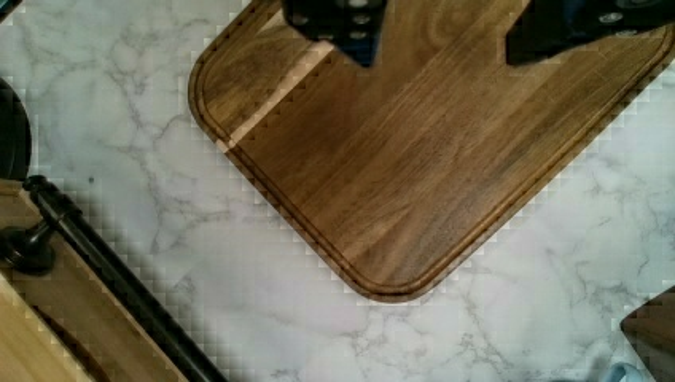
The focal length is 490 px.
[request] What is the direct line distance between the brown wooden tray seen at column 414, row 167 and the marble counter seen at column 136, row 120 in inches? Leave out the unit.
[reply] 10.9
[request] What is the direct line distance between pixel column 534, row 158 and pixel column 505, row 74 in inches? Leave out the unit.
[reply] 3.1
[request] What is the direct line distance between pixel column 265, row 241 and pixel column 109, row 339 in inches? Leave out the unit.
[reply] 6.0
[request] What is the direct line distance between pixel column 3, row 360 and pixel column 585, row 199 in inches? Leave out the unit.
[reply] 18.8
[request] For my depth test, please say which of pixel column 534, row 158 and pixel column 3, row 360 is the farther object.
[reply] pixel column 534, row 158
[request] Pixel column 585, row 199 — depth in inches? Leave out the unit.
[reply] 17.4
[request] The brown wooden tray seen at column 414, row 167: more than 30 inches from the lens or not? (yes/no)
[reply] no
